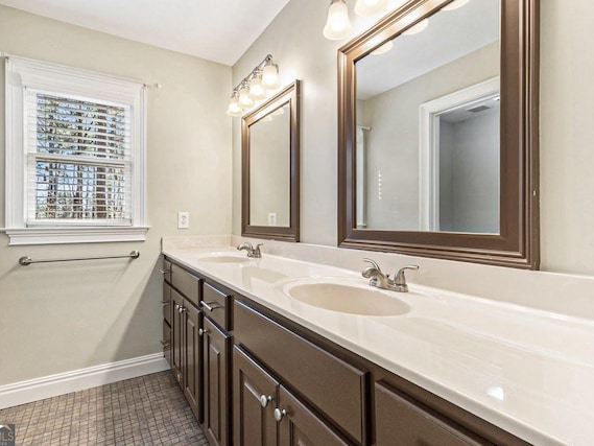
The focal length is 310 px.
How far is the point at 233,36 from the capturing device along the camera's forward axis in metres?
2.14

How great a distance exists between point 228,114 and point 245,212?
2.53 ft

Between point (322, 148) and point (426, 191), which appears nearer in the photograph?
point (426, 191)

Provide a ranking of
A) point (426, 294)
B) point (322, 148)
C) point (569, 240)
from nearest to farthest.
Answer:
point (569, 240) → point (426, 294) → point (322, 148)

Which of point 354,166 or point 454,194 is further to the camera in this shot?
point 354,166

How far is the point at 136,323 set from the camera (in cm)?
216

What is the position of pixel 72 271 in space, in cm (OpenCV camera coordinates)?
(-148, 32, 196)

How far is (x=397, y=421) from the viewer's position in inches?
20.6

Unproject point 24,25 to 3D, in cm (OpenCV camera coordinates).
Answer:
(-167, -121, 181)

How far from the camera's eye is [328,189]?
153 cm

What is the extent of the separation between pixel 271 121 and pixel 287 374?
1.59m

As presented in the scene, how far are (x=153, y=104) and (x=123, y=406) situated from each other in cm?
200

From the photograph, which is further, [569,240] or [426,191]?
[426,191]

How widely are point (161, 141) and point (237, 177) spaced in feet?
2.02

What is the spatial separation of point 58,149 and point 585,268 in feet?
8.39

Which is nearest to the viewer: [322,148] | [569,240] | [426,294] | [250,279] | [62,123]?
[569,240]

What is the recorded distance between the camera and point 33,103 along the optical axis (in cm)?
183

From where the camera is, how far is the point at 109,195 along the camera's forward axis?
2077 mm

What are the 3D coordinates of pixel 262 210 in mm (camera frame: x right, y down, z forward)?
(-239, -85, 2087)

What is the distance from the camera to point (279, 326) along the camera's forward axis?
2.79ft

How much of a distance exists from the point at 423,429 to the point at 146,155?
2269 mm

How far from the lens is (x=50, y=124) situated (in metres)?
1.89

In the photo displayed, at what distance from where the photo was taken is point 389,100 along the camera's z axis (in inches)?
50.1
